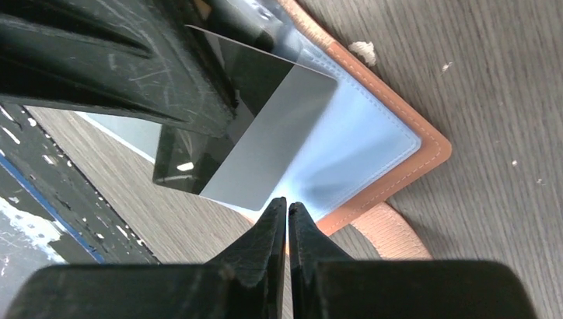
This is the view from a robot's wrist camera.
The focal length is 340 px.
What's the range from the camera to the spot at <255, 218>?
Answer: 0.18 meters
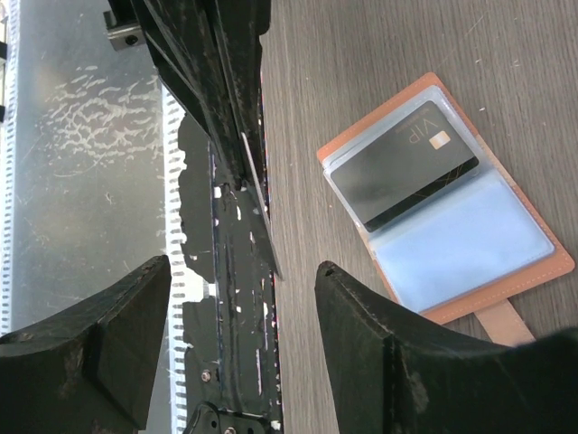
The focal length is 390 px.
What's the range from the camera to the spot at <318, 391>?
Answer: 0.31 meters
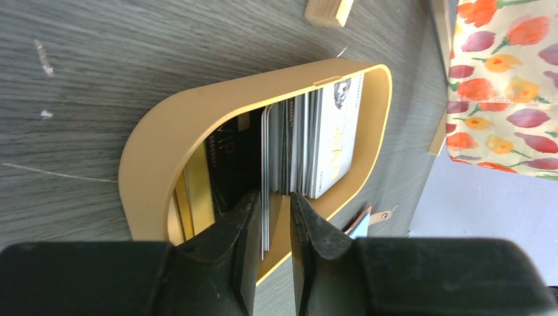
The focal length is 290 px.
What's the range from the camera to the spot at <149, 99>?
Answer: 0.12 meters
